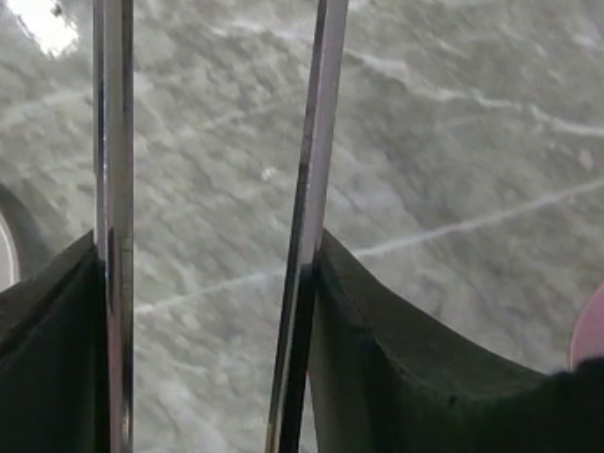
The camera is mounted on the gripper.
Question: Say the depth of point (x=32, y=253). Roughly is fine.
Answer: 0.31 m

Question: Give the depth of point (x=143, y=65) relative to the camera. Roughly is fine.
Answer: 0.28 m

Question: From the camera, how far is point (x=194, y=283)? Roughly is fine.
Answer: 0.32 m

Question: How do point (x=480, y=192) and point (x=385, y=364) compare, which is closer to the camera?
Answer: point (x=385, y=364)

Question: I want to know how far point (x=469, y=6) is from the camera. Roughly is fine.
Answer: 0.28 m

